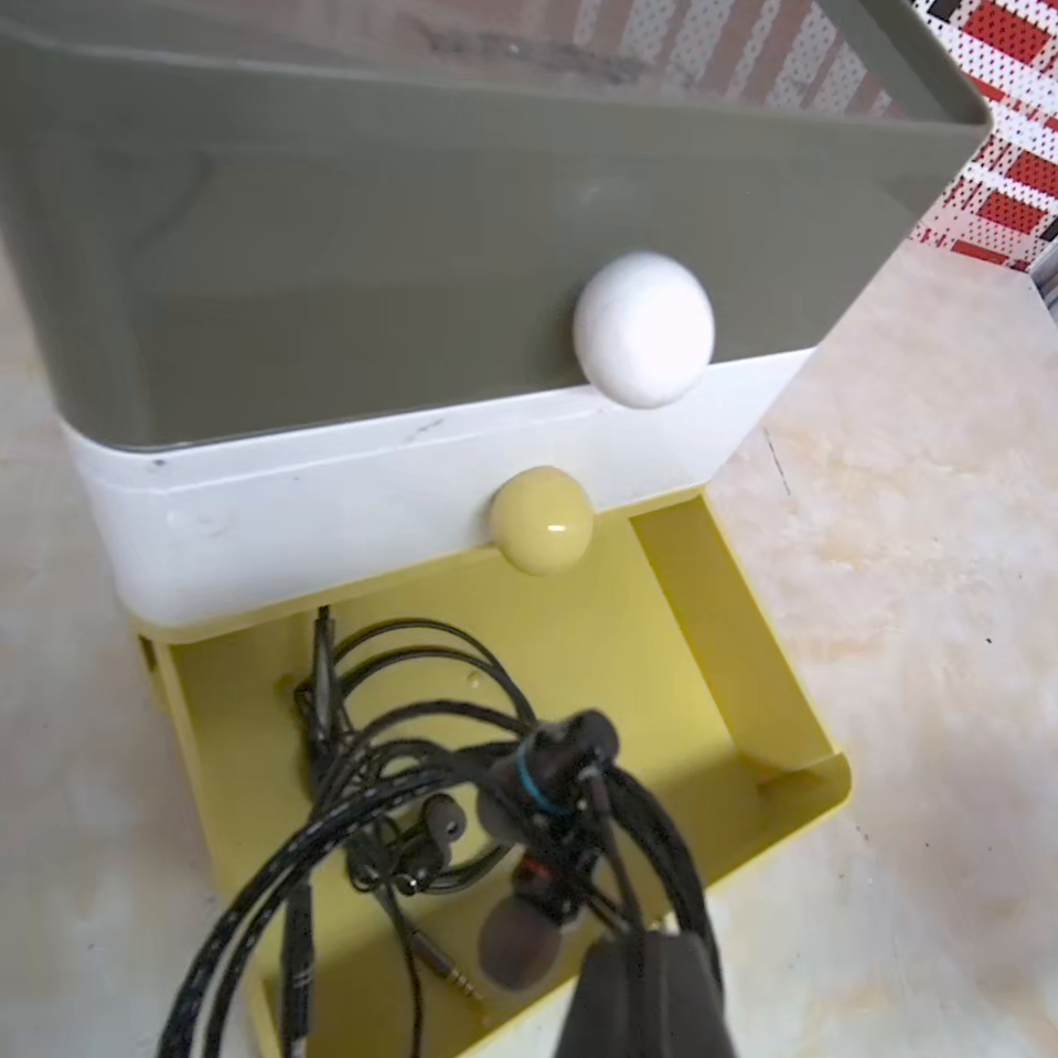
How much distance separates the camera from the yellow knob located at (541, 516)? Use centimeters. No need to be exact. The yellow knob located at (541, 516) sits about 20 cm away.
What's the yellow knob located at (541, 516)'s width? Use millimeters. Somewhere near 27 mm.
